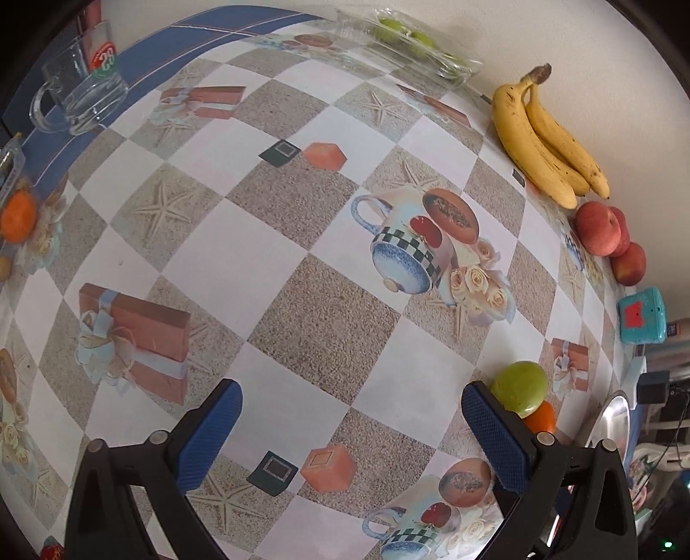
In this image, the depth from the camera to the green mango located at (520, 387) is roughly 5.3 inches.
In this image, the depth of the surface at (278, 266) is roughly 5.7 inches.
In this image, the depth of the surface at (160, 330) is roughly 4.7 inches.
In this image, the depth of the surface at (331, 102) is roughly 7.0 inches.
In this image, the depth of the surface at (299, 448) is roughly 5.0 inches.
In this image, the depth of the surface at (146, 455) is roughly 2.0 inches.
